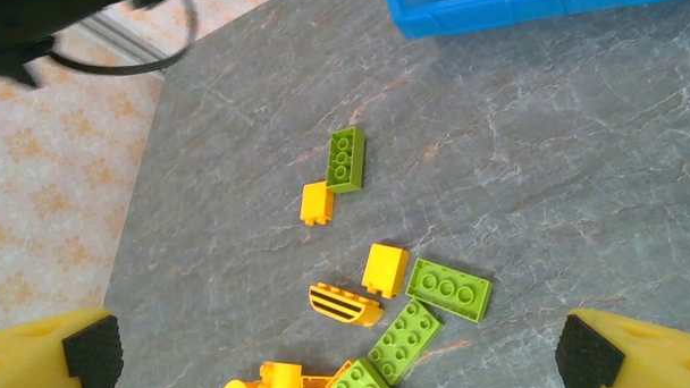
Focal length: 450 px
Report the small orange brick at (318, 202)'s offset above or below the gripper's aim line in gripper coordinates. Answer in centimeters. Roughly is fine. 17cm down
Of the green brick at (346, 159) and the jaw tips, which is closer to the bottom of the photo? the jaw tips
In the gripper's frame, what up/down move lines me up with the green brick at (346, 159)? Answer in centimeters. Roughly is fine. 12cm down
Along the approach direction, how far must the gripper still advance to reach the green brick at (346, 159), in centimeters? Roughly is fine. 34cm
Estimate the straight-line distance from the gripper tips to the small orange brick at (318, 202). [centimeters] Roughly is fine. 37cm
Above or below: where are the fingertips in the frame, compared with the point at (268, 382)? above
